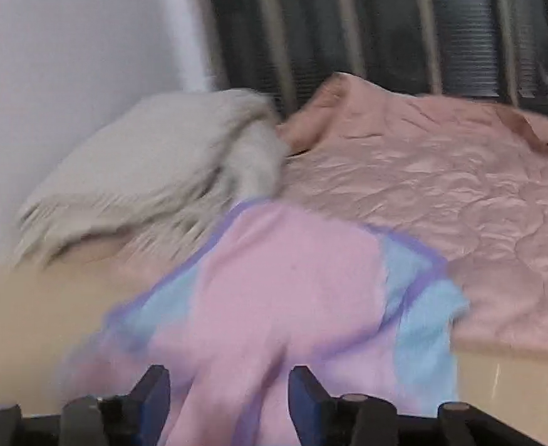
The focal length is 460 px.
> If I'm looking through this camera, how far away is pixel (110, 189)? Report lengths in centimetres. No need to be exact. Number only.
49
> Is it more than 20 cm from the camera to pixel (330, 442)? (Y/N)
N
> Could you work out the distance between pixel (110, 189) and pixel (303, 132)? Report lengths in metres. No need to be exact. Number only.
0.34
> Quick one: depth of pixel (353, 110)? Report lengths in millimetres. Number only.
730
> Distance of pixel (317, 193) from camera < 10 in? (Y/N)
N
